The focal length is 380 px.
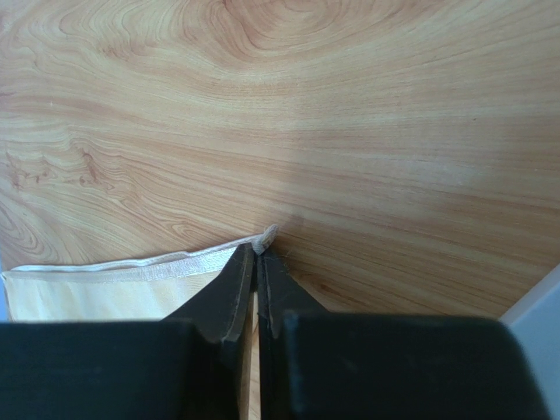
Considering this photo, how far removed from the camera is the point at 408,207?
11.4cm

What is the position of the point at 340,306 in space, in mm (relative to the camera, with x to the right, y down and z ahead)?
(21, 34, 135)

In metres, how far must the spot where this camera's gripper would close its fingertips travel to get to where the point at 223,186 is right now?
0.04

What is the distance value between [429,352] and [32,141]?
37.4cm

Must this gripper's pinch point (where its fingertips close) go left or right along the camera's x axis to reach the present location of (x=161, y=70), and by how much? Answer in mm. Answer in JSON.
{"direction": "left", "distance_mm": 48}

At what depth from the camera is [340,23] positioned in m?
0.12

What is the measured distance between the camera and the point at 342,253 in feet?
0.43

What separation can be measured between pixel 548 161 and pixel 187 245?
0.15 metres

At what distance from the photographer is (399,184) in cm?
11.5

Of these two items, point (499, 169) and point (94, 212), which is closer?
point (499, 169)

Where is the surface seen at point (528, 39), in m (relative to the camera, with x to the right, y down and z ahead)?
(0.058, -0.039, 0.090)

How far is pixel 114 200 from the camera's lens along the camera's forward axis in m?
0.23

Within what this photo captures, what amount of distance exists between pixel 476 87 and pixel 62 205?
0.30 m

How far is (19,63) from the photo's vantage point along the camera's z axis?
310 mm

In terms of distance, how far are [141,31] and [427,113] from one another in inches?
5.98

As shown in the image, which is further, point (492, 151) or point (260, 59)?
point (260, 59)

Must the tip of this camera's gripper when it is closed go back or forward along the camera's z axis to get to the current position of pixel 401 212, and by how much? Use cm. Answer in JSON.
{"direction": "back", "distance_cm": 3.3}

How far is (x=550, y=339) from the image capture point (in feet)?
0.29

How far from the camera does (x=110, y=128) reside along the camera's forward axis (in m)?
0.22

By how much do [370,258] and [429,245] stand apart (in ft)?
0.07

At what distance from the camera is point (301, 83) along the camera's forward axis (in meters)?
0.13

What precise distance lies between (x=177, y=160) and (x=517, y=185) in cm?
14.2

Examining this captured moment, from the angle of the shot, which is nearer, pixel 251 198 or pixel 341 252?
pixel 341 252

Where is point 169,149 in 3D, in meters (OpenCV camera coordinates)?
(-0.056, -0.031, 0.187)

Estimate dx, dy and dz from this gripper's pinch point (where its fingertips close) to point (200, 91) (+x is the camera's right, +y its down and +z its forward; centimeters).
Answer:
(-2.5, -6.9, 1.6)

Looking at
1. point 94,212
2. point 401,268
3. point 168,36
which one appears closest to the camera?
point 401,268

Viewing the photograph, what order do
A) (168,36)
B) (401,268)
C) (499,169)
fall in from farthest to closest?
(168,36) → (401,268) → (499,169)
